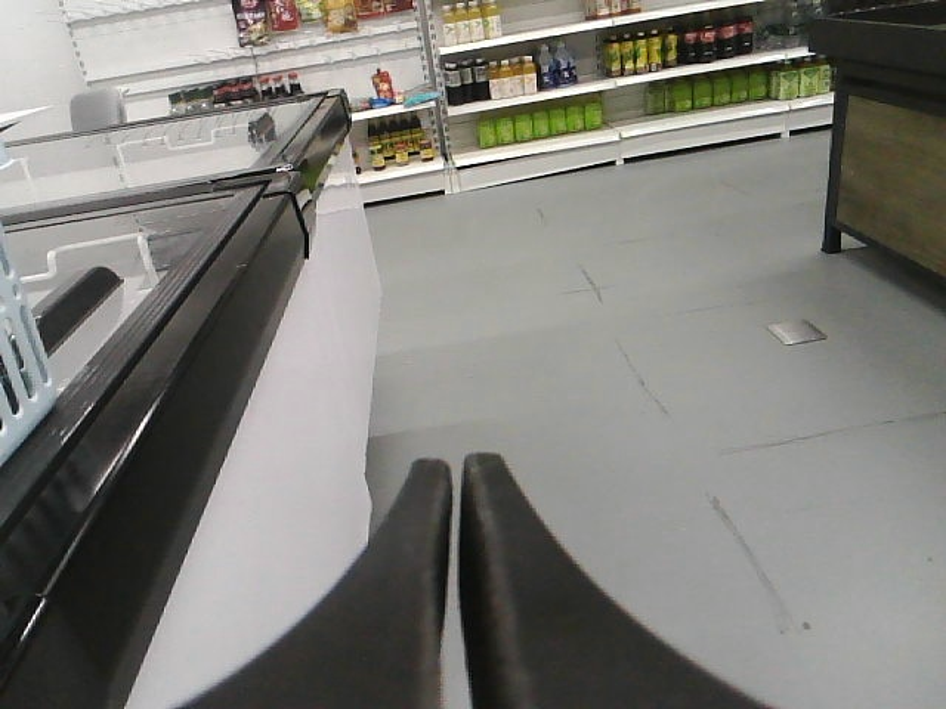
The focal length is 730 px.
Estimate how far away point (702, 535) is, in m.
1.396
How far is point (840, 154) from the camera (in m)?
2.310
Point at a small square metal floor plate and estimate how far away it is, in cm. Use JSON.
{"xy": [793, 331], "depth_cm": 204.0}
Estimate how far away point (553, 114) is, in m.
3.977
